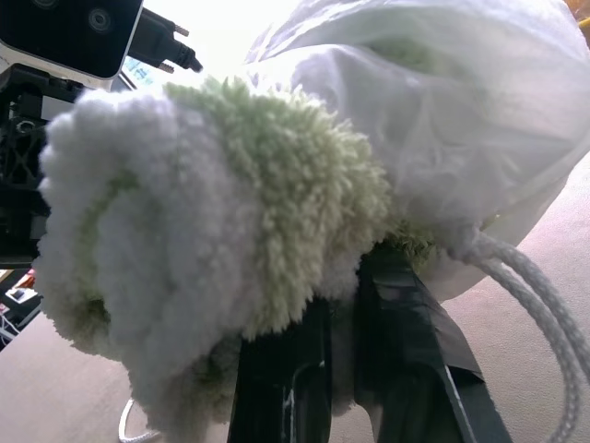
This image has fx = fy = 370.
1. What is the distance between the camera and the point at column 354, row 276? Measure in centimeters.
6.7 cm
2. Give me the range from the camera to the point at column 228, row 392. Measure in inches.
2.7 in
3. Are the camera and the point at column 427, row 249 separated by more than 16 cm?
No
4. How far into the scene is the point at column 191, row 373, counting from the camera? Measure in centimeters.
6.7 cm
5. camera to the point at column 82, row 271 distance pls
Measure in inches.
2.6 in
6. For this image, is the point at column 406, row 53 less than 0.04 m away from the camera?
No
